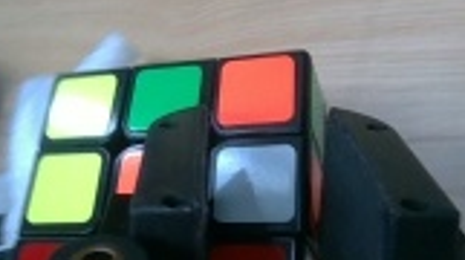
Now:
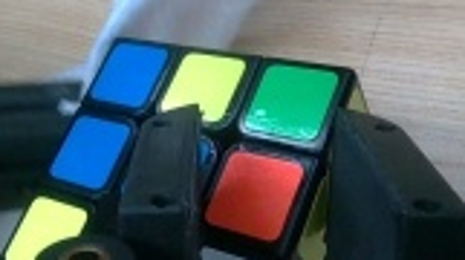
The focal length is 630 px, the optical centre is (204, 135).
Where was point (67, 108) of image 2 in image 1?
moved
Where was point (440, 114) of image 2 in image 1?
[440, 88]
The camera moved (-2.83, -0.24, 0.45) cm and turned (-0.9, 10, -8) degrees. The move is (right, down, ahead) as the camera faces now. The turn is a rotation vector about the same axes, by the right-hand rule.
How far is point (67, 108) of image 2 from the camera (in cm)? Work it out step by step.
Match in image 1: it moved, so can't triangulate
Depth by eye ≈ 15.6 cm
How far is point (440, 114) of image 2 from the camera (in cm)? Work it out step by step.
Match in image 1: (440, 88)
Lens distortion: small
With the camera's turn undone = (440, 88) rotated by (0.9, -10, 8) degrees = (326, 105)
Parallax in x = 326 - 440 = -114 px
Pixels from centre = 326 - 204 = 122 px
Depth = (focal length × move right - pixels from centre × move ahead) / parallax = (630 × (-2.83) - 122 × 0.45) / (-114) = (-1782.9 - 54.9) / (-114) = -1837.8 / (-114) = 16.1 cm
